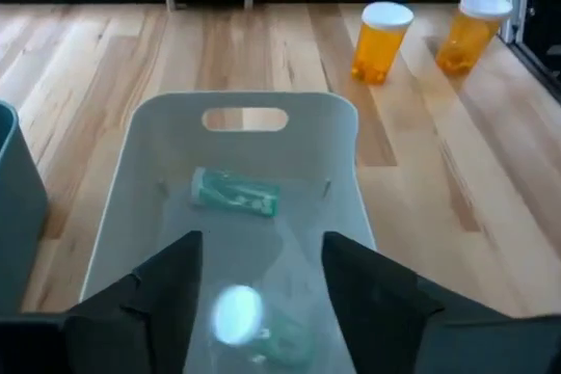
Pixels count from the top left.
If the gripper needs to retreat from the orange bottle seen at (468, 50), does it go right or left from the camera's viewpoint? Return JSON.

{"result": "left"}

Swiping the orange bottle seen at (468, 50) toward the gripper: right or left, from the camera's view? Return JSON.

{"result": "left"}

